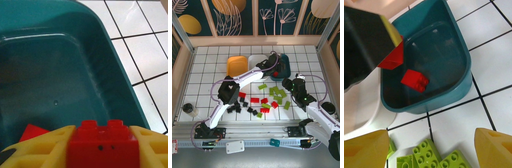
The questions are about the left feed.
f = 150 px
(1) does the gripper's pointing line pass within 4 centimeters of the dark teal tray at (36,69)
Solution: No.
(2) How far does the hand have to reach forward to get level with the dark teal tray at (36,69)?
Solution: 12.5 centimeters.
(3) How far is the fingertip position from the red brick at (101,140)?
Solution: 2.5 centimeters.
